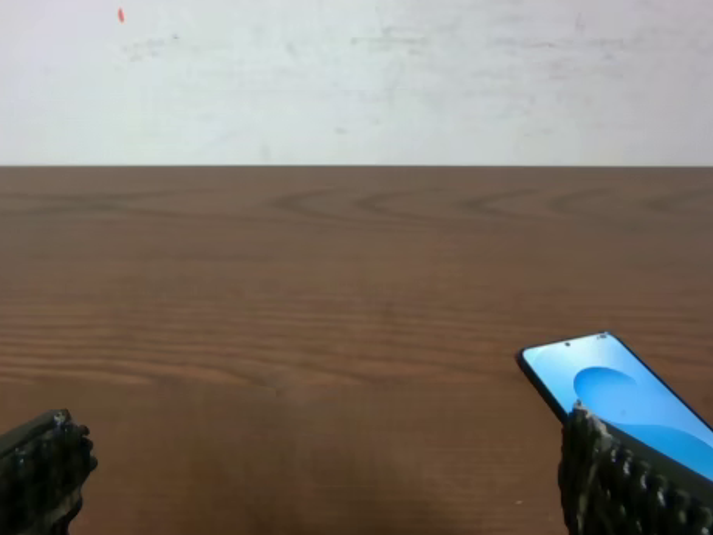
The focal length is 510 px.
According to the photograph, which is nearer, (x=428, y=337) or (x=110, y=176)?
(x=428, y=337)

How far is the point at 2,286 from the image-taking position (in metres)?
0.390

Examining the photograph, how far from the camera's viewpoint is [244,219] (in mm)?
492

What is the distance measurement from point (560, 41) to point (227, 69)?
0.362 metres

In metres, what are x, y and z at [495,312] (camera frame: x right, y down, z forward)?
(0.104, 0.034, 0.388)

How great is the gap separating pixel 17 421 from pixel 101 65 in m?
0.406

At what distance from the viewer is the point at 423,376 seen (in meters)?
0.329

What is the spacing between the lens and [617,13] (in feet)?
1.768

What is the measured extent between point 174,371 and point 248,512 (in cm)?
11.4

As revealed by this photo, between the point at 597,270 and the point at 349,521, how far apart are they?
0.311m

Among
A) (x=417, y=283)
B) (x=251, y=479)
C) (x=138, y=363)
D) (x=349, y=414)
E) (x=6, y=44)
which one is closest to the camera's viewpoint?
(x=251, y=479)

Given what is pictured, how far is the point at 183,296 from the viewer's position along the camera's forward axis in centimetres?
38.8

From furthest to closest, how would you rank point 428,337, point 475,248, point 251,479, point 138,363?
1. point 475,248
2. point 428,337
3. point 138,363
4. point 251,479

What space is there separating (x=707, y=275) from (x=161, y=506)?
45.4 centimetres

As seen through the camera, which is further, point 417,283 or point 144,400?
point 417,283

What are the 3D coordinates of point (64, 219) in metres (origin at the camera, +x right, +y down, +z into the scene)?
(-0.290, -0.048, 0.482)

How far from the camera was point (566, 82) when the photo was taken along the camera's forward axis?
1.885ft

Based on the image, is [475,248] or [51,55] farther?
[51,55]

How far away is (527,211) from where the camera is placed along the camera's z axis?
527 mm

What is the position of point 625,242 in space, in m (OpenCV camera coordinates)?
(0.249, -0.023, 0.480)

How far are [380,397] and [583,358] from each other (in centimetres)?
13.6

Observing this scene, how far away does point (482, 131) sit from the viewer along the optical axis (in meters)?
0.598

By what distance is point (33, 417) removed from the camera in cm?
28.6
